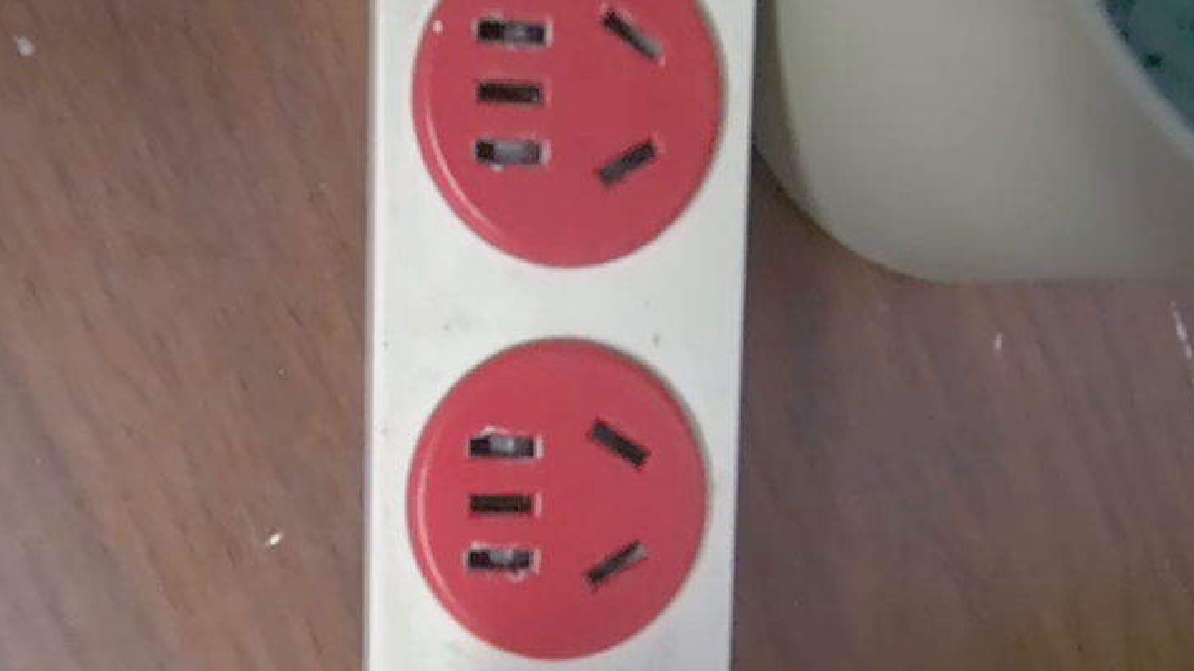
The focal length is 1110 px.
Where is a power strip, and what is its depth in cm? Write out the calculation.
Location: (568, 50)
Opposite edges: (372, 218), (745, 230)
Size in pixels = √((745 − 372)² + (230 − 218)²) = 373 px
Real size ≈ 4.3 cm
Distance = focal length × real size ÷ size in pixels = 1110 × 4.3 ÷ 373 = 12.8 cm
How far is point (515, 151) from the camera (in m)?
0.13
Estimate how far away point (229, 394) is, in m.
0.16
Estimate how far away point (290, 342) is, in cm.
16.1
